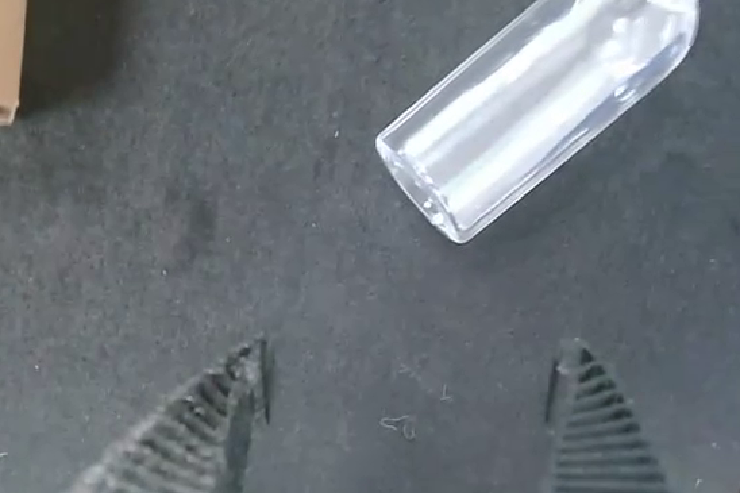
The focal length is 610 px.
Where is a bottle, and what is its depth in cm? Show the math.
Location: (606, 34)
Opposite edges: (519, 17), (608, 124)
Size in pixels = √((608 − 519)² + (124 − 17)²) = 139 px
Physical size ≈ 4.6 cm
Distance = focal length × physical size / size in pixels = 610 × 4.6 / 139 = 20.2 cm
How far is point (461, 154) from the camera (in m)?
0.198
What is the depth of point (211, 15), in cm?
19.4
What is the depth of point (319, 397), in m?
0.222
